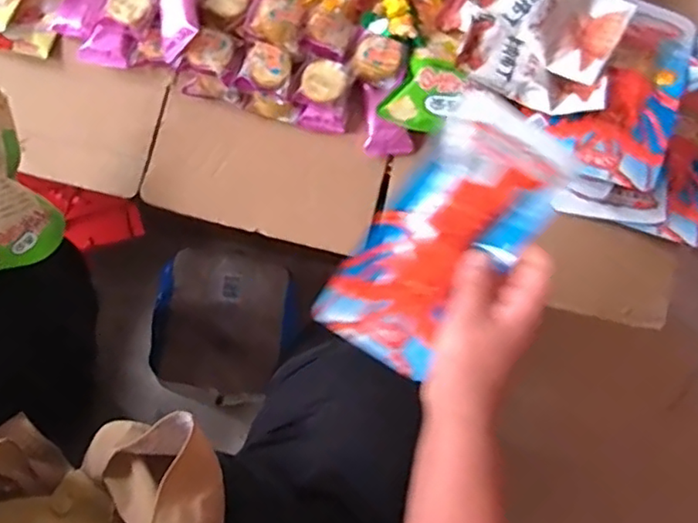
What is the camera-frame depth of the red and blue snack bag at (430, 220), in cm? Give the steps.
Edges: (530, 119), (364, 352)
Physical size across the line of sight ≈ 21.1 cm
Size in the image = √((530 - 364)² + (352 - 119)²) = 286 px
Focal length ≈ 600 px
Distance from the camera = focal length · physical size / size in the image = 600 · 21.1 / 286 = 44.3 cm
